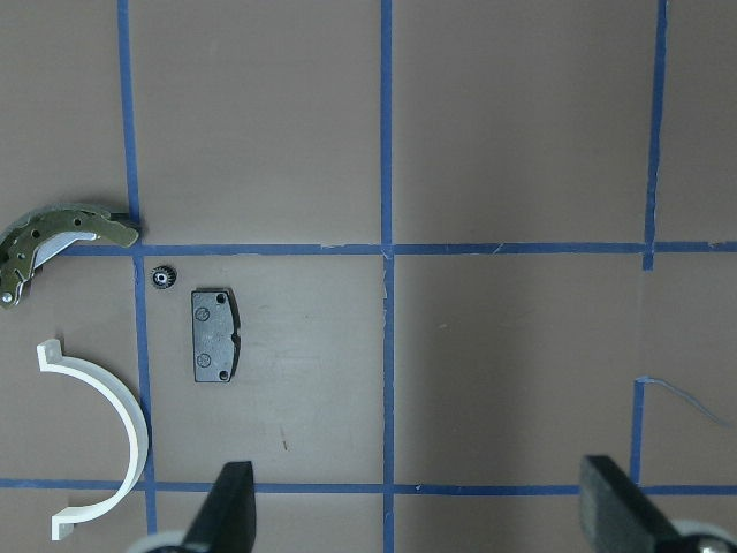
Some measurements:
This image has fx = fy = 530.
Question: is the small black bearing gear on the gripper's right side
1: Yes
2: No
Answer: 2

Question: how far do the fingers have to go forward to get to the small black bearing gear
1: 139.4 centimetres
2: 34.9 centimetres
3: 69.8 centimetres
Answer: 2

